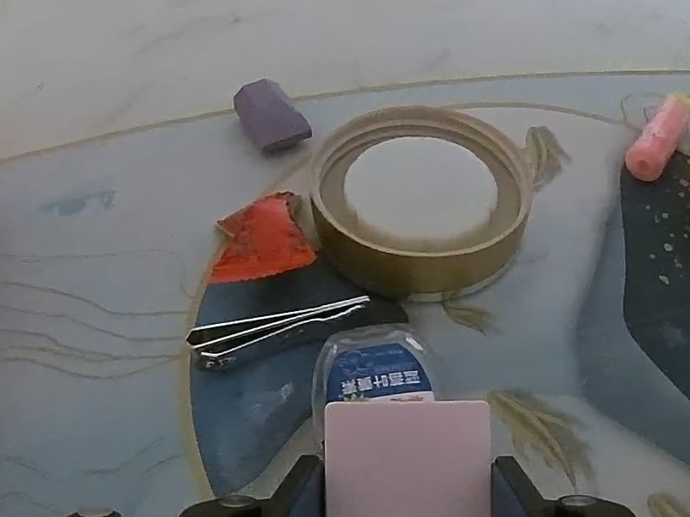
[request] Of the tape roll or the red wrapper, which one would someone be wrong to call the one on the right in this photo?
[reply] the red wrapper
[request] With zero at the image's left edge, would a horizontal ruler reading at the blue-labelled packet near (380, 378) exceed one at the purple eraser?
[reply] yes
[request] Shifting my gaze from the tape roll to the purple eraser in this shot, do my eyes move right or left?
[reply] left
[request] Scanning the photo from top to bottom, which of the purple eraser or the blue-labelled packet near (380, 378) would you reach first?
[reply] the purple eraser
